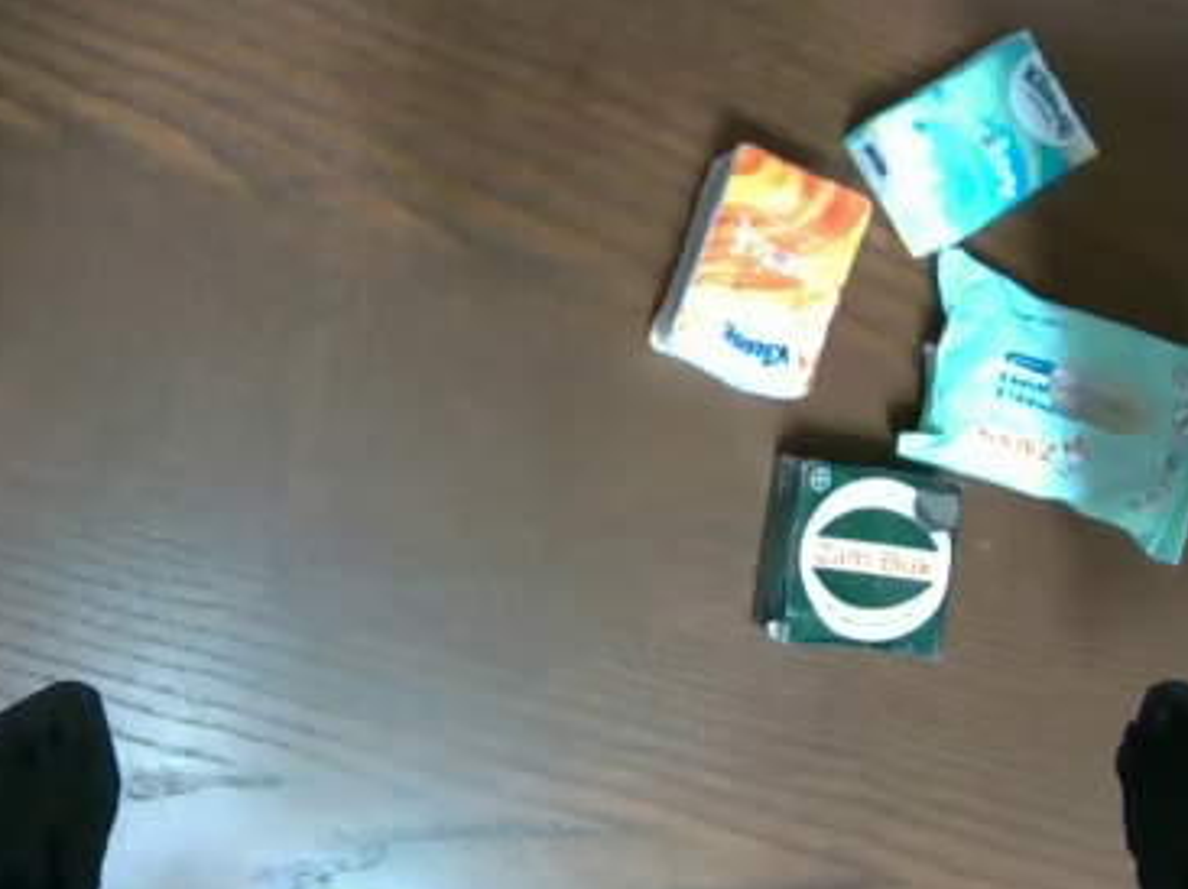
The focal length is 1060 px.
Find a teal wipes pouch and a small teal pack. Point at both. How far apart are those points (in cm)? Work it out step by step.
Teal wipes pouch: at (1063, 403), depth ≈ 36.9 cm
Small teal pack: at (972, 137), depth ≈ 36.8 cm
Difference across the image ≈ 9.9 cm
Depth difference = 36.9 - 36.8 = 0.1 cm
Straight-line distance = sqrt(difference across the image^2 + depth difference^2) = sqrt(9.9^2 + 0.1^2) = 9.9 cm
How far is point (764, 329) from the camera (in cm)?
35.2
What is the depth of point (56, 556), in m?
0.33
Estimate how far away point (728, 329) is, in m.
0.35
